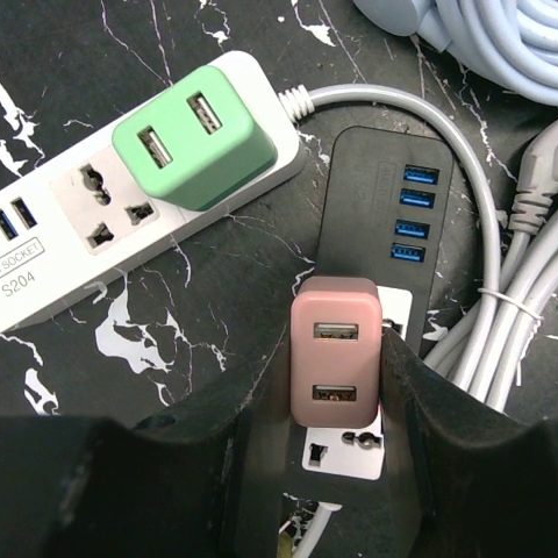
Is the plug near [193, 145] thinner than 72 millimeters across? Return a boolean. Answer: true
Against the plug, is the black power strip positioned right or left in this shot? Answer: right
